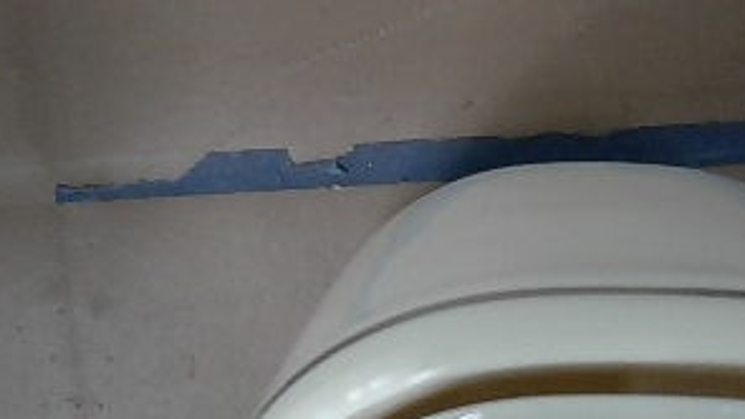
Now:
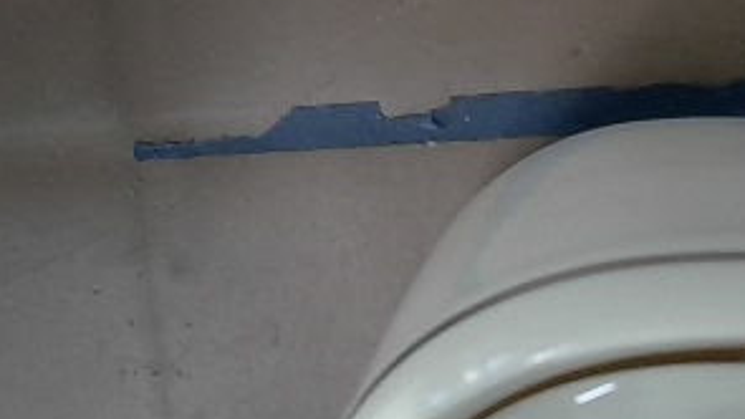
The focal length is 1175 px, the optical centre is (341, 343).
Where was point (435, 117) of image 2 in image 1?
[340, 163]
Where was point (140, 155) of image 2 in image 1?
[61, 198]
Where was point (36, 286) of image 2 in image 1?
out of view
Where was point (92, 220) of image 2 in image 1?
[15, 260]
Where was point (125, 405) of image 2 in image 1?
out of view
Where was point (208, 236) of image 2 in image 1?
[127, 274]
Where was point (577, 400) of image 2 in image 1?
out of view
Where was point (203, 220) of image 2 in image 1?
[122, 260]
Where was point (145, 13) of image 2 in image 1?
[65, 65]
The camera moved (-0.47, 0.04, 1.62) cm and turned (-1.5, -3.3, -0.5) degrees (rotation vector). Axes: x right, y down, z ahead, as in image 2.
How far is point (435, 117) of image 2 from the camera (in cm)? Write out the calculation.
Same point in image 1: (340, 163)
Lens distortion: small
With the camera's turn undone = (340, 163) rotated by (1.5, 3.3, 0.5) degrees = (410, 131)
Parallax in x = 410 - 435 = -25 px
Pixels from centre = 410 - 341 = 69 px
Depth = (focal length × move right - pixels from centre × move ahead) / parallax = (1175 × (-0.47) - 69 × 1.62) / (-25) = (-552.25 - 111.78) / (-25) = -664.03 / (-25) = 26.6 cm
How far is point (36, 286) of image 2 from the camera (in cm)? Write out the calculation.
Same point in image 1: out of view, so can't triangulate
Estimated depth ≈ 29.5 cm
